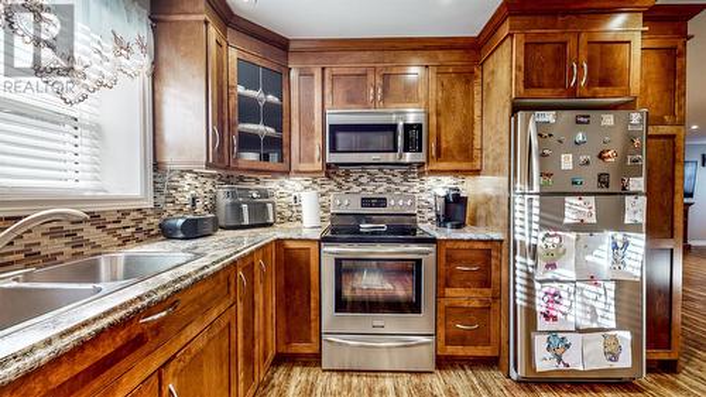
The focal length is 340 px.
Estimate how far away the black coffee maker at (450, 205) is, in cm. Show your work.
Opposite edges: (450, 186), (450, 228)
Real size: about 32.3 cm
Size in pixels = 228 - 186 = 42 px
Distance = focal length * real size / size in pixels = 340 * 32.3 / 42 = 261.5 cm
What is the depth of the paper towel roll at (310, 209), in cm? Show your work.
Opposite edges: (309, 191), (312, 228)
Real size: about 28.5 cm
Size in pixels = sqrt((312 - 309)^2 + (228 - 191)^2) = 37 px
Distance = focal length * real size / size in pixels = 340 * 28.5 / 37 = 261.9 cm
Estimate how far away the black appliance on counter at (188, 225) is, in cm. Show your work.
Opposite edges: (159, 227), (218, 227)
Real size: about 33.1 cm
Size in pixels = 218 - 159 = 59 px
Distance = focal length * real size / size in pixels = 340 * 33.1 / 59 = 190.7 cm
